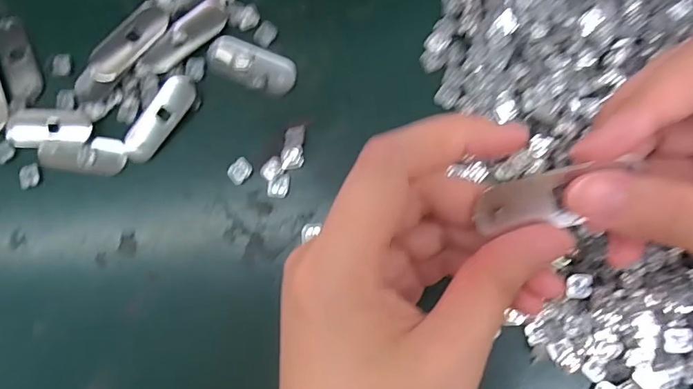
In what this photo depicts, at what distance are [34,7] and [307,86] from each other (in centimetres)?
16.5

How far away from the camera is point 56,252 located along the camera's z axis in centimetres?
24.8

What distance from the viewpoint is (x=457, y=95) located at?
0.762ft

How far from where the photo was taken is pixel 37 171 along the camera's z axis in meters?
0.253

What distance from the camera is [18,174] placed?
25.4 cm

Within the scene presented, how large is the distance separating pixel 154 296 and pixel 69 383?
63mm

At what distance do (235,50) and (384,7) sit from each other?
0.269ft

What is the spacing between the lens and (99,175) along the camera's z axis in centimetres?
25.0

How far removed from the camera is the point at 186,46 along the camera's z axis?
0.814 feet

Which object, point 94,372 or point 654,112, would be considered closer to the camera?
point 654,112

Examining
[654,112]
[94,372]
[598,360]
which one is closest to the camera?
[654,112]

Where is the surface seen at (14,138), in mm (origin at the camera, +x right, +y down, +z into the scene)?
(-183, -31, 254)

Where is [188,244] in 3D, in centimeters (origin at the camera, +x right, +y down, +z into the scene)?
(-8.3, 2.6, 24.2)

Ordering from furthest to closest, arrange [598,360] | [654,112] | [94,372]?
[94,372] → [598,360] → [654,112]

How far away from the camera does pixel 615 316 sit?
213mm

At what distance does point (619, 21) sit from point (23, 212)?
321 millimetres

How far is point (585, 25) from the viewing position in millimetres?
224

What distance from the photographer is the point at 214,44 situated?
9.79 inches

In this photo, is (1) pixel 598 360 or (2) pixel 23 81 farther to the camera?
(2) pixel 23 81

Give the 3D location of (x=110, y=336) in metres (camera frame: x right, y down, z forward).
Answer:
(-0.125, 0.075, 0.244)

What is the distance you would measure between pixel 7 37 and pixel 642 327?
364mm

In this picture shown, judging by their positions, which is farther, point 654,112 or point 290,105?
point 290,105

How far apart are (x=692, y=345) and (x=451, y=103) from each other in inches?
6.08
